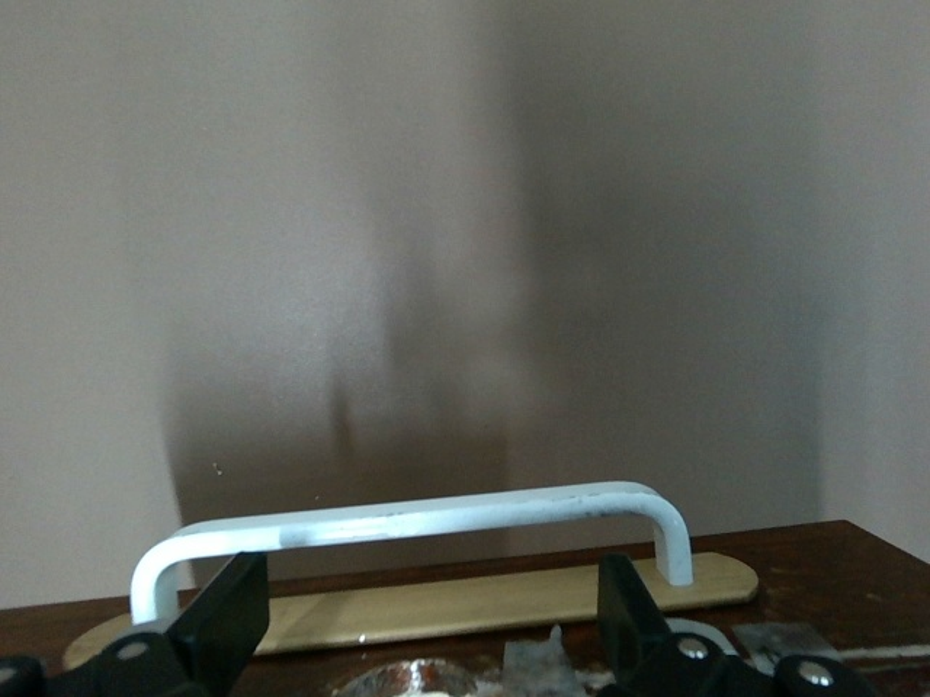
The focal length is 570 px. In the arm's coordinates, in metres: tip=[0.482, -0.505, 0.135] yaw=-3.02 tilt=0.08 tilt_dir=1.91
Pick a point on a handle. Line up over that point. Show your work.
Handle: at (414, 530)
Spot straight below the gripper: (445, 425)
Gap right in the picture ≈ -0.006 m
Gap up in the picture ≈ 0.007 m (measured parallel to the ground, though from here the point appears below the landing spot)
Picture right, in the arm's axes = (cos(yaw), sin(yaw)) = (cos(-3.02), sin(-3.02)) = (-0.993, -0.121)
Picture up, in the arm's axes = (-sin(yaw), cos(yaw)) = (0.121, -0.993)
Move = gap right × picture right + gap up × picture up = -0.006 × (-0.993, -0.121) + 0.007 × (0.121, -0.993) = (0.007, -0.006) m
Target = tip + move = (0.482, -0.505) + (0.007, -0.006) = (0.489, -0.511) m
Distance to move = √(0.007² + (-0.006)²) = 0.009 m
Lined up before moving (within 0.02 m)? 0.009 < 0.02, so yes
